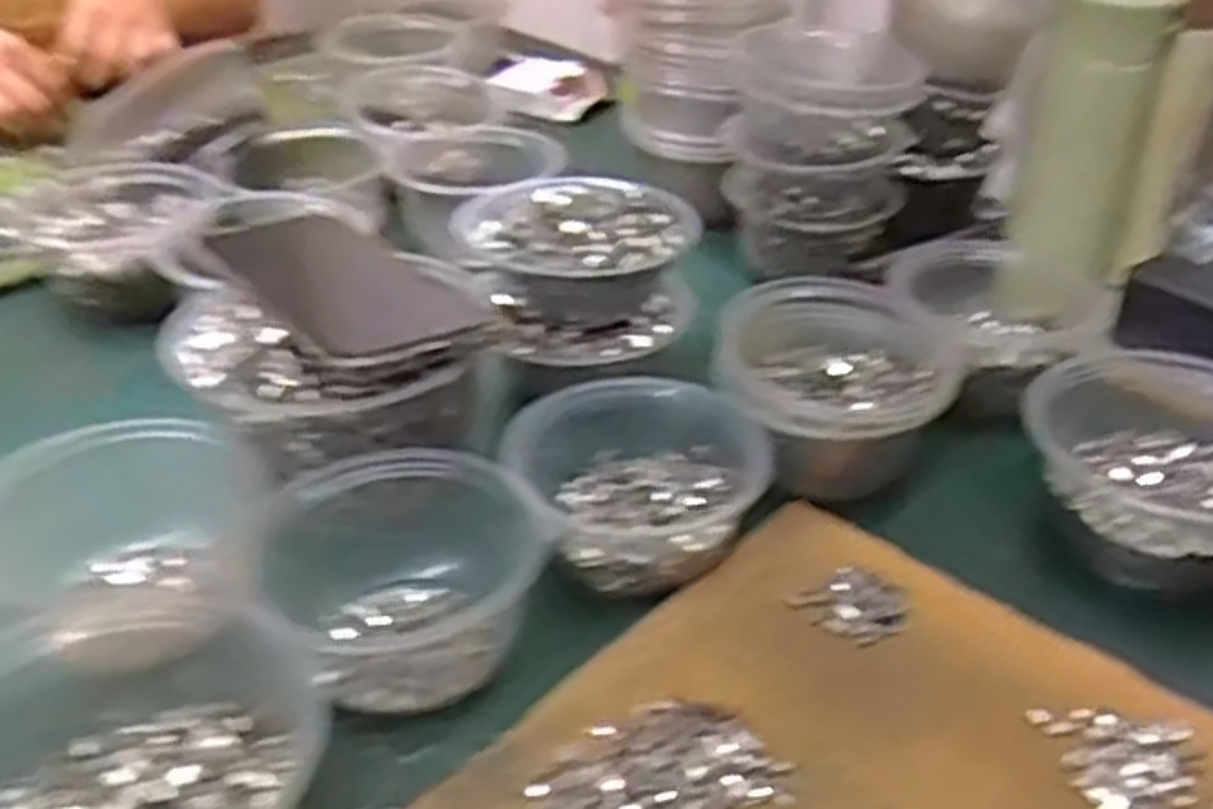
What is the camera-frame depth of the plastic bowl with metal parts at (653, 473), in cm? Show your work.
Edge pixels: (498, 461), (775, 461)
Actual size across the line of sight ≈ 12.7 cm
Size in the image = 775 − 498 = 277 px
Focal length ≈ 1140 px
Depth = focal length × actual size / size in the image = 1140 × 12.7 / 277 = 52.3 cm
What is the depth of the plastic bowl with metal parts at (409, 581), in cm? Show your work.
Edge pixels: (260, 564), (547, 564)
Actual size across the line of sight ≈ 12.1 cm
Size in the image = 547 − 260 = 287 px
Depth = focal length × actual size / size in the image = 1140 × 12.1 / 287 = 48.1 cm
